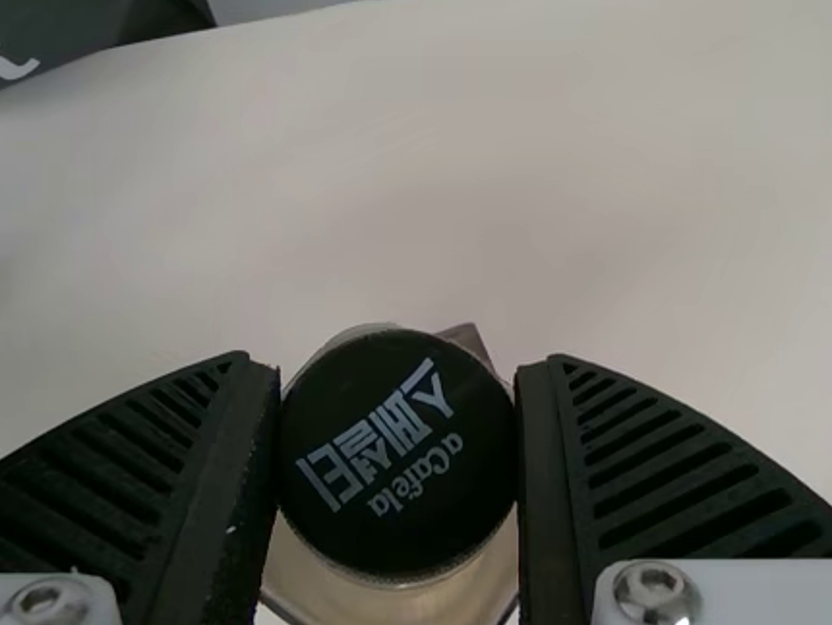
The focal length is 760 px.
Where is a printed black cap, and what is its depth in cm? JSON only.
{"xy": [399, 426], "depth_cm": 11.4}
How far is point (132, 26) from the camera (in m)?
0.381
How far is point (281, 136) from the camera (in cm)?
37.1
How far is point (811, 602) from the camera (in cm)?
6.6
